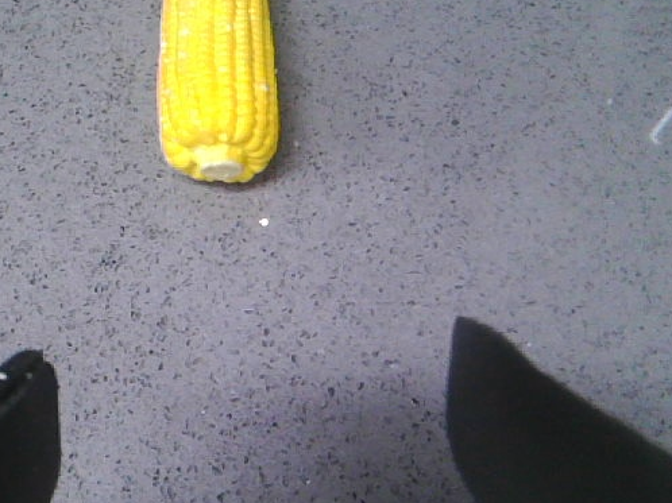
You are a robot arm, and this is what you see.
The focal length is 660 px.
Looking down from my wrist, is the corn off to my left? Answer yes or no. Yes
Robot, how far forward along the tool axis is the corn from your fingertips? Looks like 179mm.
Determine the vertical component, in the gripper camera image, of the corn's offset from the gripper's pointing line. 34mm up in the tool frame.
